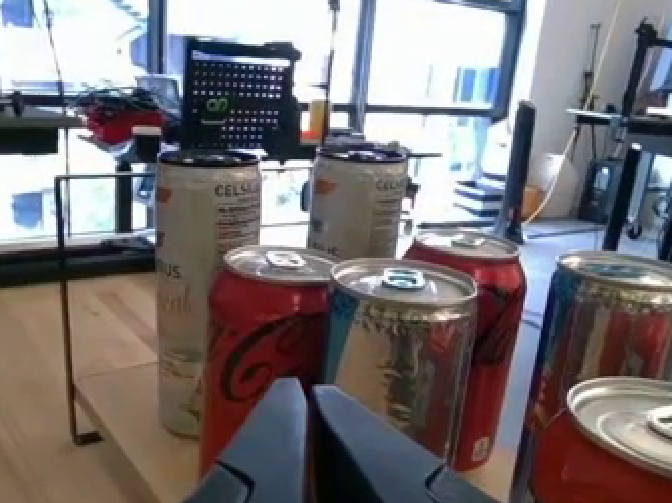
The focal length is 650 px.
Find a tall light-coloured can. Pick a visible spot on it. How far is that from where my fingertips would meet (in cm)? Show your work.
Where the fingertips would meet: pixel (321, 410), depth ≈ 10.9 cm
Tall light-coloured can: pixel (357, 176), depth ≈ 37.9 cm
Forward = object depth - fingertip depth = 37.9 - 10.9 = 27.0 cm
Right of the fingertips ≈ 4.7 cm
Down from the fingertips ≈ -9.0 cm
Distance = √(forward² + right² + down²) = √(27.0² + 4.7² + (-9.0)²) = 28.8 cm
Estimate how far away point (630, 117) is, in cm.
296.4
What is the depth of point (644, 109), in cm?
314.6
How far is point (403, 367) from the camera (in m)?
0.213
